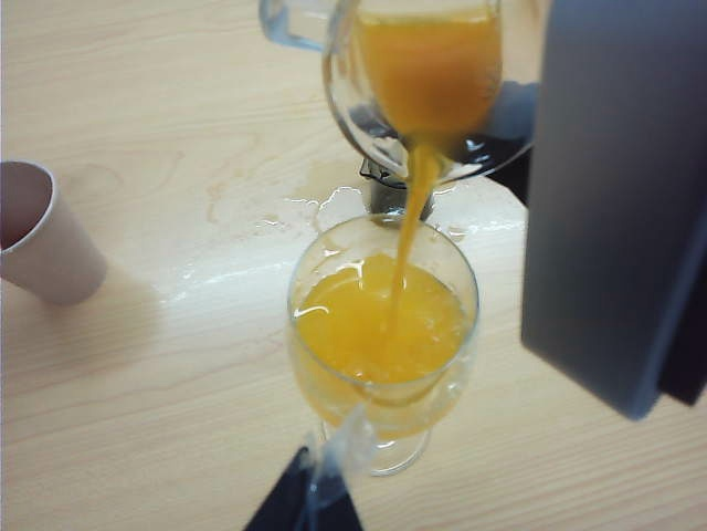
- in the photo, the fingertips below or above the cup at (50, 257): below
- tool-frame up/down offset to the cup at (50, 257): 7.6 cm down
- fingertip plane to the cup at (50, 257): 22.6 cm
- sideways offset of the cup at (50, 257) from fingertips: 19.8 cm to the left
